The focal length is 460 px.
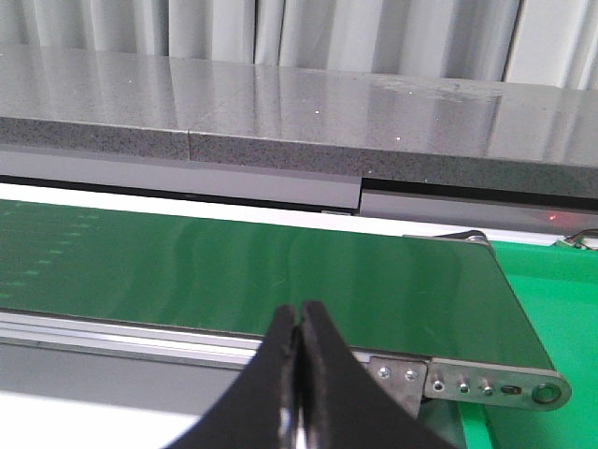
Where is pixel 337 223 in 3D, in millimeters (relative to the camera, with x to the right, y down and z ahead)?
(53, 12, 583)

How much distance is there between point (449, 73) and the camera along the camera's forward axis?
1097 mm

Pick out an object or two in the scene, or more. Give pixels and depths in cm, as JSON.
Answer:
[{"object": "green bin", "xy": [551, 289], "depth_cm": 46.9}, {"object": "belt", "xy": [234, 271], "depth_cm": 34.4}]

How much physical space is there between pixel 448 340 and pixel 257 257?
0.501 feet

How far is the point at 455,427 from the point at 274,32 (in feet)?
3.202

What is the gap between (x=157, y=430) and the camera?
300 millimetres

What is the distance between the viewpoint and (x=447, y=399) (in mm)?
278

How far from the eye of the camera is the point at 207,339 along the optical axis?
11.16 inches

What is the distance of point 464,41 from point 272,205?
0.736 m

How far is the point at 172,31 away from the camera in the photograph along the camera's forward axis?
3.638 ft

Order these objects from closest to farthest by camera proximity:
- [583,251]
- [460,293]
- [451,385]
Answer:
[451,385] → [460,293] → [583,251]

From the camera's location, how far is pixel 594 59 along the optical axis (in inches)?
40.58

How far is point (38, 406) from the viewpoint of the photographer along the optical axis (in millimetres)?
312

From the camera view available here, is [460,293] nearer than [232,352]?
No

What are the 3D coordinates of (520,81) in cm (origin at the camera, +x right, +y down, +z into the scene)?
(52.2, -30.5, 107.6)

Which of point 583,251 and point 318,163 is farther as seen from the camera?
point 318,163

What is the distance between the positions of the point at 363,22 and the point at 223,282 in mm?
895

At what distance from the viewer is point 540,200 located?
1.899ft
